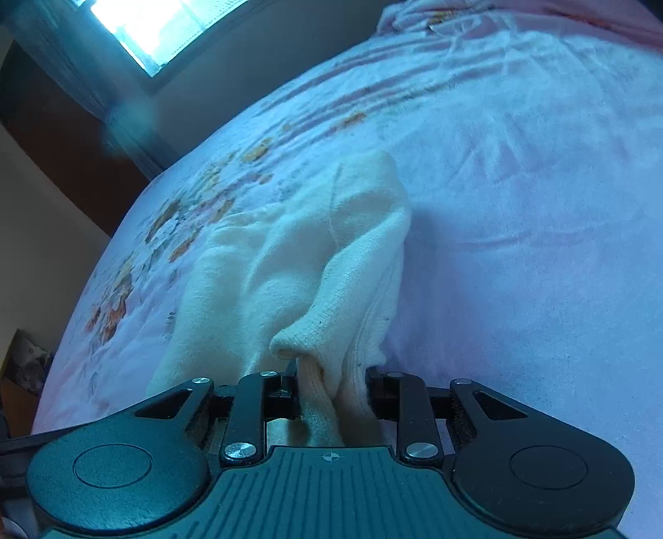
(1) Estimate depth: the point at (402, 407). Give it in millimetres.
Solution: Approximately 76 millimetres.
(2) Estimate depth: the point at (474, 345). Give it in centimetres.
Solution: It's about 12.9 centimetres away.
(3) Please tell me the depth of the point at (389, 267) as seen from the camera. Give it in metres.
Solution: Approximately 0.132 metres.
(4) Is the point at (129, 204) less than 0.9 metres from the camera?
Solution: no
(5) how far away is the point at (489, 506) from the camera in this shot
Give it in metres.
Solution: 0.038 metres, roughly.
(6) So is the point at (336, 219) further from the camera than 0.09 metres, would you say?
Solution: yes
